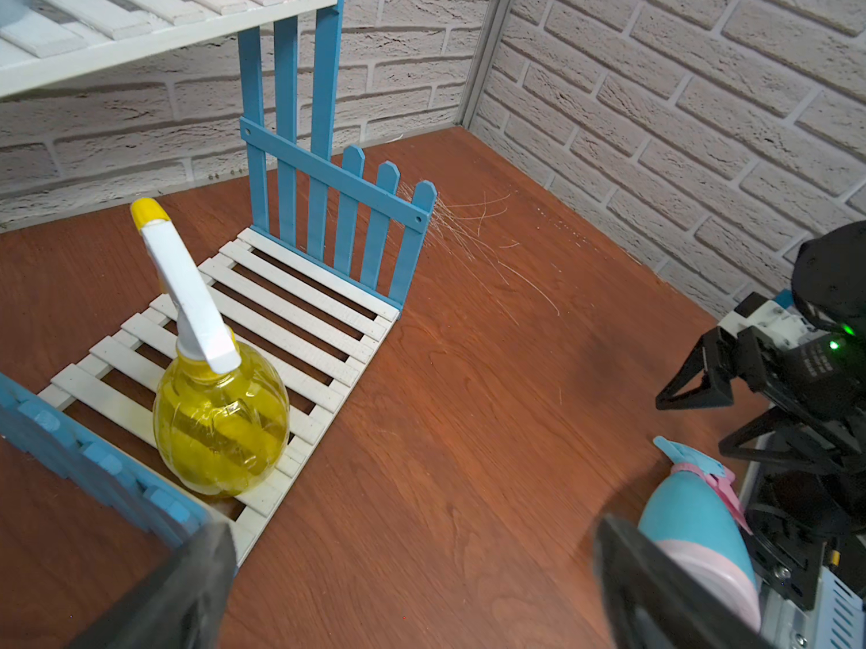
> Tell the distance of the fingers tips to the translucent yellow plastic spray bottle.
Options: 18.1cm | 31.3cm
18.1cm
